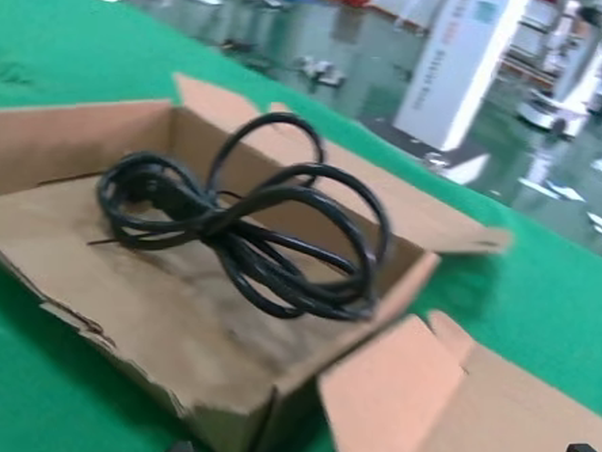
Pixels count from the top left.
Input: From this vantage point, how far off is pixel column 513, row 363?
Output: 35.7 cm
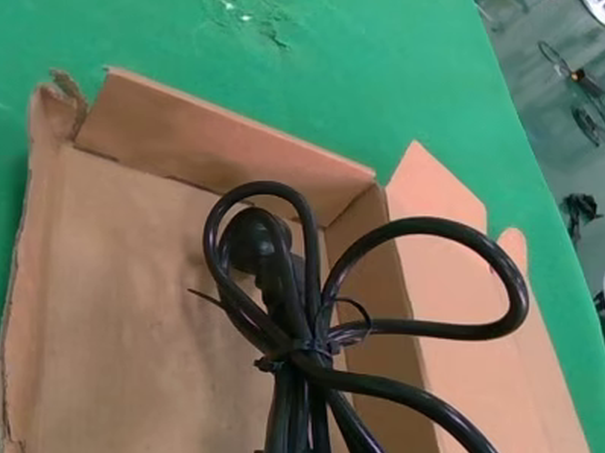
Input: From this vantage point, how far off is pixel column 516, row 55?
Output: 341.8 cm
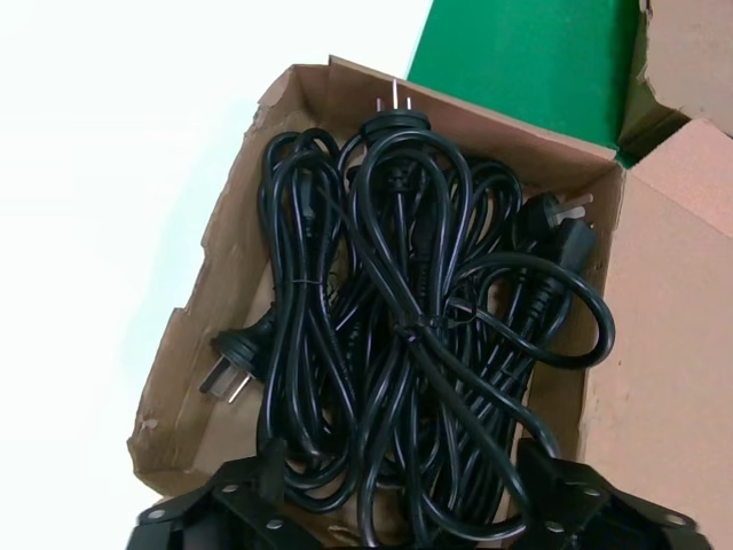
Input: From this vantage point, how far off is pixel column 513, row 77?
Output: 32.7 cm
